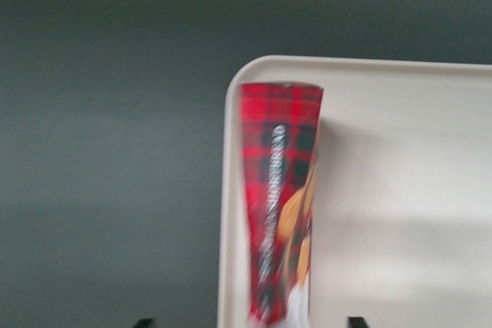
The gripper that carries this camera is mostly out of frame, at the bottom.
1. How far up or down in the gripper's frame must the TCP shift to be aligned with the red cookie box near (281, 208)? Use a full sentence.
For the arm to point straight at the red cookie box near (281, 208), its up/down shift in the tool frame is 5.4 centimeters up.
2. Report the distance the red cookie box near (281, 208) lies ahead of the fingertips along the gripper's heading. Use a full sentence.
Counting only the direction the gripper points, the red cookie box near (281, 208) is ahead of the jaw tips by 0.8 centimeters.
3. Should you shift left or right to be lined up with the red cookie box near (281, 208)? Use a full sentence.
To center on the red cookie box near (281, 208), the arm must translate right.
